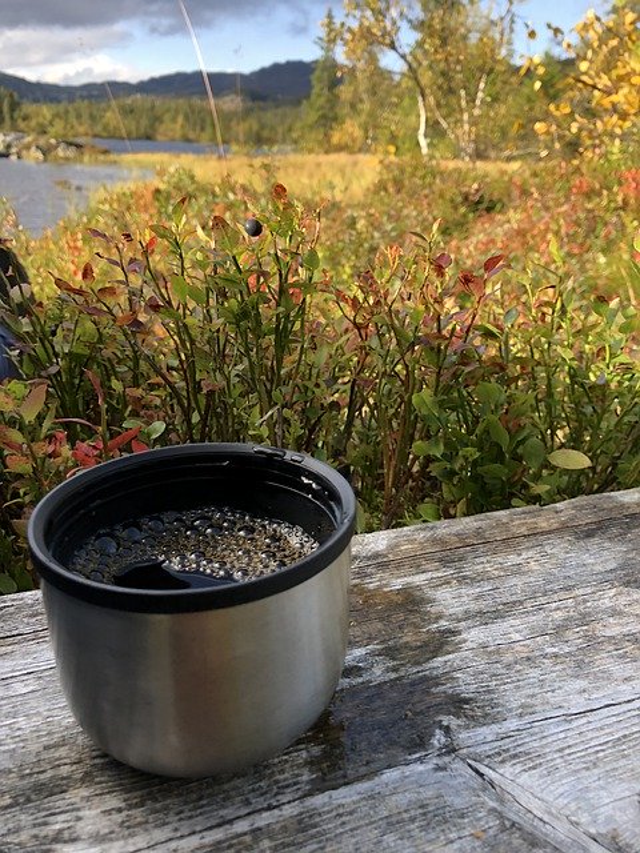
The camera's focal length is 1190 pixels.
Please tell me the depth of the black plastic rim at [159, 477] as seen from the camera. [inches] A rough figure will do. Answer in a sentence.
The camera sees the black plastic rim at [159, 477] at a depth of 12 in.

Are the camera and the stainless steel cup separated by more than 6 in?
yes

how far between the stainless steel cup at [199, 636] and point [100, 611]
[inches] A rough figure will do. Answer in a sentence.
From the stainless steel cup at [199, 636] to point [100, 611] it is 1 in.

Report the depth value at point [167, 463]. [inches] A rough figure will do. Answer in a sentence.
The range from the camera to point [167, 463] is 12 in.

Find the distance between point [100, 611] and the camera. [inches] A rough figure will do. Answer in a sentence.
The image puts point [100, 611] at a depth of 11 in.

